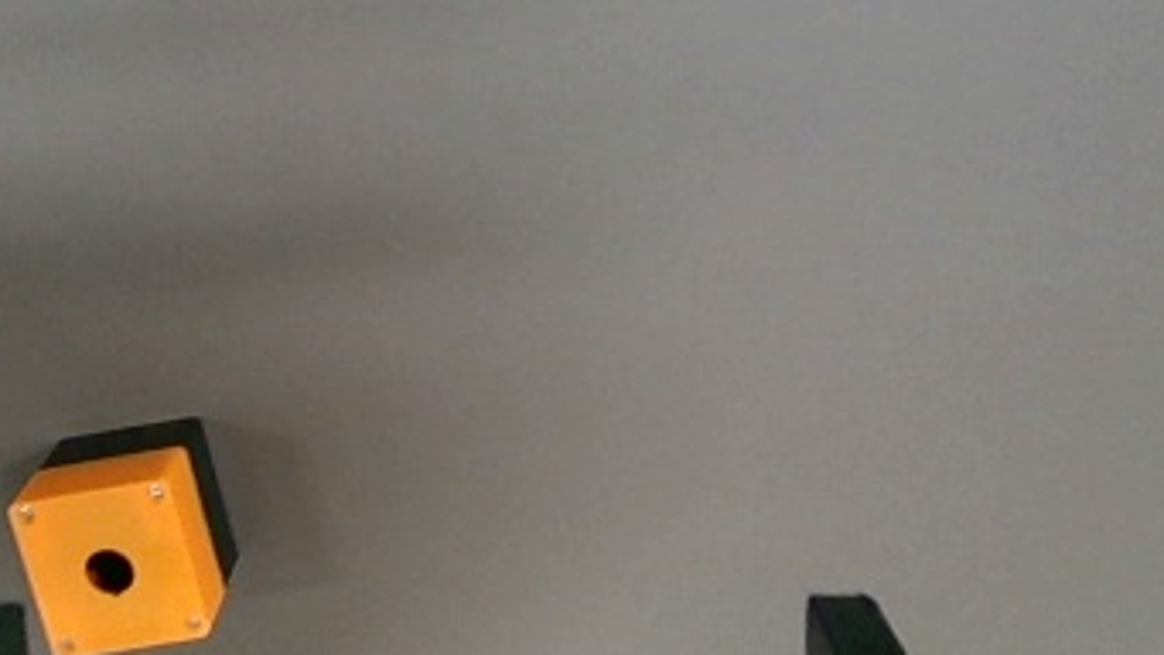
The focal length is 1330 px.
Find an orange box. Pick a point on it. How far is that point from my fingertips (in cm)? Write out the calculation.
Where the fingertips would meet: pixel (419, 622), depth ~ 16.4 cm
Orange box: pixel (124, 530), depth ~ 56.8 cm
Forward = object depth - fingertip depth = 56.8 - 16.4 = 40.4 cm
Right of the fingertips ~ -15.4 cm
Down from the fingertips ~ 10.8 cm
Straight-line distance = sqrt(forward**2 + right**2 + down**2) = sqrt(40.4**2 + (-15.4)**2 + 10.8**2) = 44.6 cm
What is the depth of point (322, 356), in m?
0.615
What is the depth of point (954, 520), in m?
0.629
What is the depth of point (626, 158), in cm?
59.0
